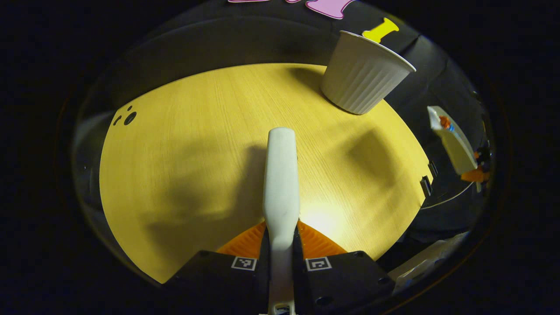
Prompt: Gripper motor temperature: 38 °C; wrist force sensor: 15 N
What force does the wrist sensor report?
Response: 15 N

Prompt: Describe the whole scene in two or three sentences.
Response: A gripper with orange and black parts and square printed markers holds a long, pale object above a yellowish wooden tabletop. A ribbed white container stands near the far edge, and dark fabric surrounds the table, with pink and yellow shapes at the top. Another white and orange device is visible off to the right, and the fisheye lens leaves the corners black.

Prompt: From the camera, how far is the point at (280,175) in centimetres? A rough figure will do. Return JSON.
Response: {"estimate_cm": 12}

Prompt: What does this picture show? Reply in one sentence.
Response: A wide-angle view from a robot gripper shows it holding a long white object over a light wooden table, with a ribbed white container near the far edge.

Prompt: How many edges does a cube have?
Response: 12 edges

